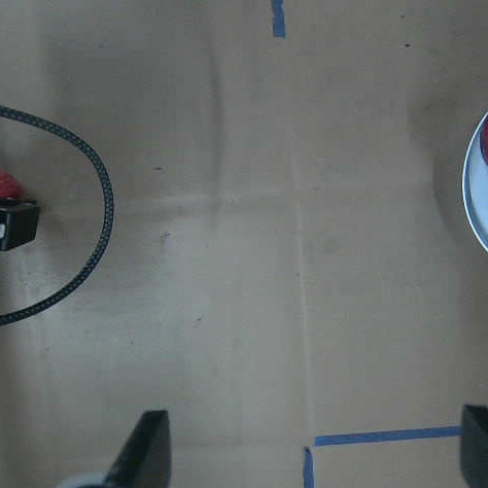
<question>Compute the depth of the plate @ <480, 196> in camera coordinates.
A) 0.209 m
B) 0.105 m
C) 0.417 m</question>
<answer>C)</answer>
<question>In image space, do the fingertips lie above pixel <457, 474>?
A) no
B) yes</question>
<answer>B)</answer>
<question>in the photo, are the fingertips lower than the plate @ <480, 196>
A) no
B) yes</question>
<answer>B)</answer>
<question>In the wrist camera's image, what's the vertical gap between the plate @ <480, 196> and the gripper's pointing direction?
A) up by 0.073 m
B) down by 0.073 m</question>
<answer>A)</answer>
